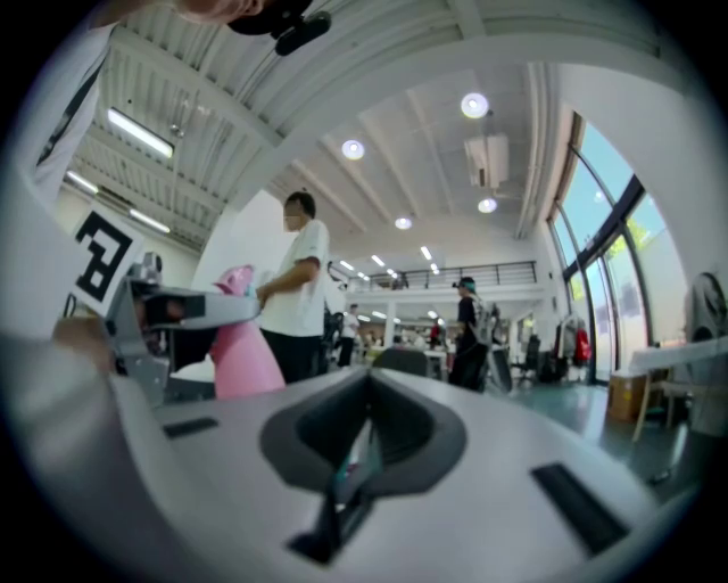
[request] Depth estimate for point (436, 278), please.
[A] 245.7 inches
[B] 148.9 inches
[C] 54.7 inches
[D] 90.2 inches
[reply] A
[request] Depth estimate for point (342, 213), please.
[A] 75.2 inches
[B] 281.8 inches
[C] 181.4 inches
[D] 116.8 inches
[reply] B
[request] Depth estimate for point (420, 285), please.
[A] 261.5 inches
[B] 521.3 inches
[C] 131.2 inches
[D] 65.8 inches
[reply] A
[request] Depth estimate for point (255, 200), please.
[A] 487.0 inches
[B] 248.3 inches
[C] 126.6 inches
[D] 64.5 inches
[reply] C
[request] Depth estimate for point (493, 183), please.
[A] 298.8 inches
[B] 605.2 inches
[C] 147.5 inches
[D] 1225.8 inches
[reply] C
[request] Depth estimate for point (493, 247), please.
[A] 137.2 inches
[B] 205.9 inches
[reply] B
